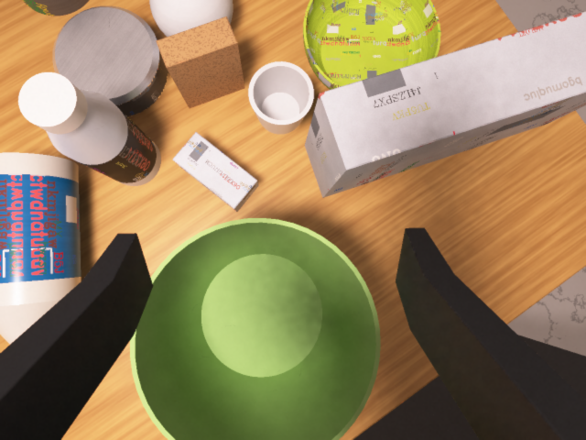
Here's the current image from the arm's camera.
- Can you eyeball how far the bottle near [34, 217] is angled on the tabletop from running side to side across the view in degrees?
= 86
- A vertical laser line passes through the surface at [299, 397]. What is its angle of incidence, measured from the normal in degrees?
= 78
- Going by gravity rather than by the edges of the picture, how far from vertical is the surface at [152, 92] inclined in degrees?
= 0
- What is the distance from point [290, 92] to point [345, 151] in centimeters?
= 13.7
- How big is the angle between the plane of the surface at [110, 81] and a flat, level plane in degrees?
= 0
